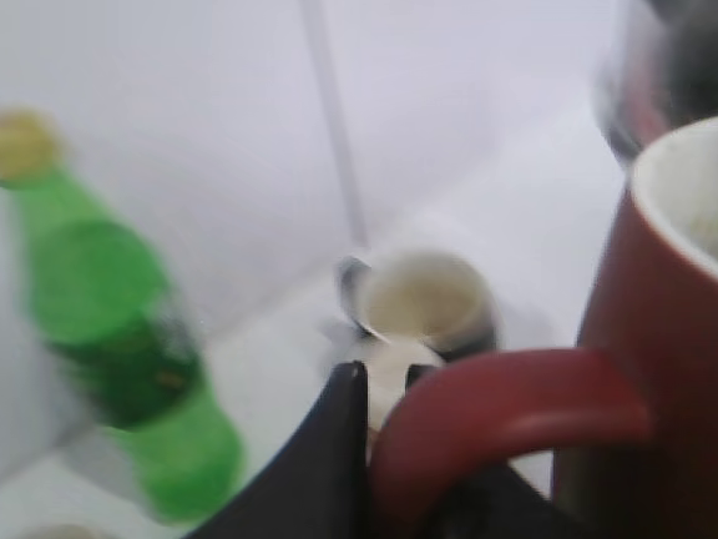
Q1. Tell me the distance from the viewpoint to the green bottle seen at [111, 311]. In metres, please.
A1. ~0.277m.

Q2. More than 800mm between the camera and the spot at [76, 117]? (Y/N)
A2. N.

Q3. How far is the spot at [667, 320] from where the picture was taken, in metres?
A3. ~0.071m.

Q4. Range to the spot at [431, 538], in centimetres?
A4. ~7.1cm.

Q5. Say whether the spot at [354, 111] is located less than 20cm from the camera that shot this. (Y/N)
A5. N.

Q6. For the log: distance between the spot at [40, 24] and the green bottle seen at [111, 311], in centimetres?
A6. ~14.7cm.

